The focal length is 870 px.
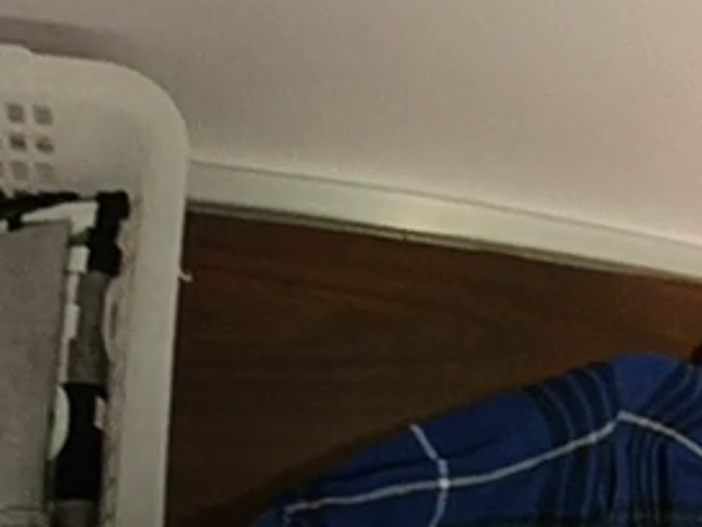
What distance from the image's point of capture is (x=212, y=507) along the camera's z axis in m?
0.338

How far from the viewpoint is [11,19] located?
0.327 meters

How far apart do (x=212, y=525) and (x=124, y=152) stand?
150 mm

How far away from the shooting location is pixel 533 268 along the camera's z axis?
0.429 meters

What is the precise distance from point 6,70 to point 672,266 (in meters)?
0.346

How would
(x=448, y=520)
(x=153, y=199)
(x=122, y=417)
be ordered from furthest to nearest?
(x=448, y=520) > (x=153, y=199) > (x=122, y=417)

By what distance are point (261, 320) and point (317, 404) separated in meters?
0.045

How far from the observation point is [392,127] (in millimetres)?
391

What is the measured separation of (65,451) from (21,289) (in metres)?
0.057

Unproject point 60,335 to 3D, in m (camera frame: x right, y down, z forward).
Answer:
(-0.096, 0.021, 0.274)

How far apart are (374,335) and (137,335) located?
0.155 meters

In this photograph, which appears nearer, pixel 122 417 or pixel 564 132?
pixel 122 417

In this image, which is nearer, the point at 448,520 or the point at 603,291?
the point at 448,520

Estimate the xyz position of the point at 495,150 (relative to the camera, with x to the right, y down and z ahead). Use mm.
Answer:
(67, -54, 404)

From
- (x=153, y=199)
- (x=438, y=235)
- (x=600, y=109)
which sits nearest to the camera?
(x=153, y=199)

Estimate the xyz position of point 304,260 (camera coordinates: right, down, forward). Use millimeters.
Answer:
(-21, -1, 400)

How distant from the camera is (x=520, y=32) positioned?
0.334 meters

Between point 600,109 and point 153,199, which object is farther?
point 600,109

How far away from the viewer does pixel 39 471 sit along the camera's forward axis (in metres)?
0.254

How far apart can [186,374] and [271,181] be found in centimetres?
10.5

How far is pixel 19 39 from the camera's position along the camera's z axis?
33.7 cm

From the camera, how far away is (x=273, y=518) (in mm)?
325

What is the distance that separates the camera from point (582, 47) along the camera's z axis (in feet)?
1.110
